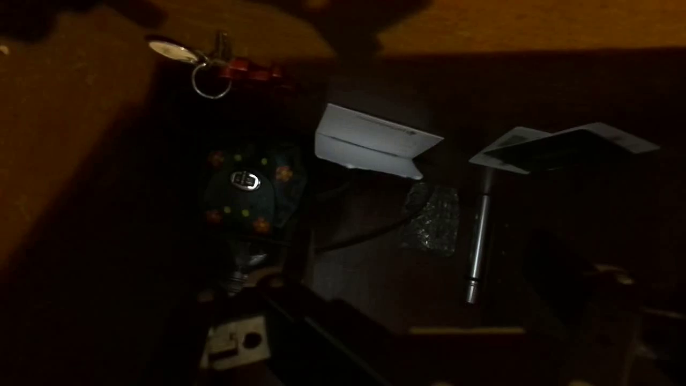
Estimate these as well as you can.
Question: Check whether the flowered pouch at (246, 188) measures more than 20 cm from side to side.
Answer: No.

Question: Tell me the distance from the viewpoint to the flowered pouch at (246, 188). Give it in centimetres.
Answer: Around 34.3 cm.

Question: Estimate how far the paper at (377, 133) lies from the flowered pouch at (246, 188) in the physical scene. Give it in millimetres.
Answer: Around 124 mm.

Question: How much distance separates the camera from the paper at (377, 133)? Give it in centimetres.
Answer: Around 31.5 cm.

